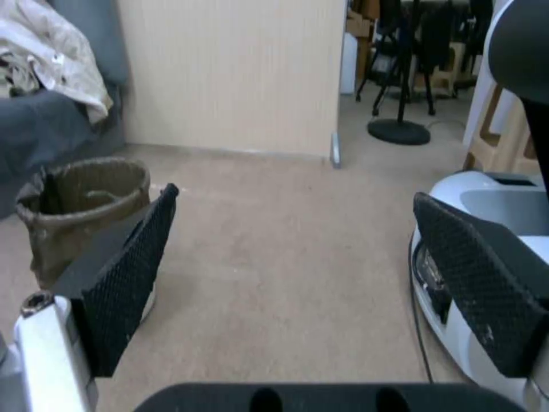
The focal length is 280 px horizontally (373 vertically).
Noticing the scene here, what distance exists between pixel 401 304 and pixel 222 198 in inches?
28.53

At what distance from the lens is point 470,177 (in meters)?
0.718

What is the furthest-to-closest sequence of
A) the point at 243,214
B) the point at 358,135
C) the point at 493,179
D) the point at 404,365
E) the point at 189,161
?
the point at 358,135
the point at 189,161
the point at 243,214
the point at 493,179
the point at 404,365

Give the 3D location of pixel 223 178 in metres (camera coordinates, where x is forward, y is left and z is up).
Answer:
(1.292, 0.241, 0.088)

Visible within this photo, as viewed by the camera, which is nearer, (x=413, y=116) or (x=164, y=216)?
(x=164, y=216)

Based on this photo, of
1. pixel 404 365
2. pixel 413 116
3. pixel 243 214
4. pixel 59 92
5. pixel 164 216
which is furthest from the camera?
pixel 413 116

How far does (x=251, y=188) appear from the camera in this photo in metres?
1.218

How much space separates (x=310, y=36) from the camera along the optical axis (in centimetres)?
136.3

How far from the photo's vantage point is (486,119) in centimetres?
133.9

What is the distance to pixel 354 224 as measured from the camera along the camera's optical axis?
40.37 inches

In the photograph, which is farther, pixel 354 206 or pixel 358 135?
pixel 358 135

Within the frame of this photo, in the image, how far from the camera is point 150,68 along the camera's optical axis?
146.6 centimetres

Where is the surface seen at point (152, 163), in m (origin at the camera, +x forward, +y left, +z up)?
(1.402, 0.618, 0.152)

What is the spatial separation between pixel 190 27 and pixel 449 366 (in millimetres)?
1453

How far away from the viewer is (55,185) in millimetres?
627

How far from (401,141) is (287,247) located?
3.916ft

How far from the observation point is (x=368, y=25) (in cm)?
357.8

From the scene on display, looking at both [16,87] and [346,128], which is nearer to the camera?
[16,87]

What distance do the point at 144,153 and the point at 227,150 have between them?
44.0 centimetres

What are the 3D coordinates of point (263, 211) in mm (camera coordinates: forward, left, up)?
(1077, 47, -20)

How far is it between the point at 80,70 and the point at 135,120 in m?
0.363

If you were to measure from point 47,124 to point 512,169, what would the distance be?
1.843 m

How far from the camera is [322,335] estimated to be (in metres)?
0.641
